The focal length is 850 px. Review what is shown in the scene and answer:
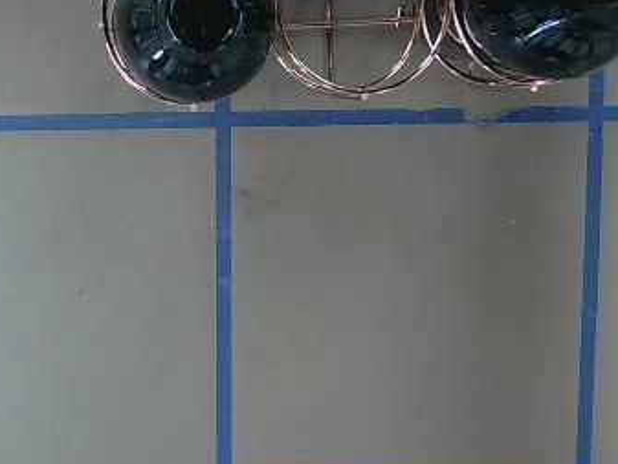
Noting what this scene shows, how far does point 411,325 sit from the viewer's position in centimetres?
56.2

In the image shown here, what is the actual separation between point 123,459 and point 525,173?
31.7 cm

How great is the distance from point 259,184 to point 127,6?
0.19 meters

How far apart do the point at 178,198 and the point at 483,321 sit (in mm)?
212

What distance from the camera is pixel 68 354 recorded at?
536 mm

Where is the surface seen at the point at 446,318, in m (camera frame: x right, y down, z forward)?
(0.088, 0.055, 0.565)

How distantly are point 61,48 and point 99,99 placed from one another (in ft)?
0.13

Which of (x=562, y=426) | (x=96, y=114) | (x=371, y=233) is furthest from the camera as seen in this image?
(x=562, y=426)

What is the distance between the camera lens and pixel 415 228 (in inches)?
21.75

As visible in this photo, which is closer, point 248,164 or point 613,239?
point 248,164

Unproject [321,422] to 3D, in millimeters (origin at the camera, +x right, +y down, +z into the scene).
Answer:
(8, 124, 565)

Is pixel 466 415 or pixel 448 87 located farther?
pixel 466 415

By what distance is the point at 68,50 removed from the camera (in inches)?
19.90

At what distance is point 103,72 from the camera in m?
0.51

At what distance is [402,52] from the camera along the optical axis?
0.53 meters

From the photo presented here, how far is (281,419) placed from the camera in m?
0.56

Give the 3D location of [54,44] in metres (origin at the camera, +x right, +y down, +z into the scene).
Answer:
(-0.157, -0.115, 0.504)

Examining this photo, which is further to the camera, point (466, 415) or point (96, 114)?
point (466, 415)

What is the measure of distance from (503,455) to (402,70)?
262 millimetres

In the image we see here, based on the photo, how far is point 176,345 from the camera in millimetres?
544

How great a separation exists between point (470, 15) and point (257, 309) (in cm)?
23.2

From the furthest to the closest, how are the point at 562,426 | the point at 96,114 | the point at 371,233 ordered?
the point at 562,426 → the point at 371,233 → the point at 96,114

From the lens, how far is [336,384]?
562 millimetres
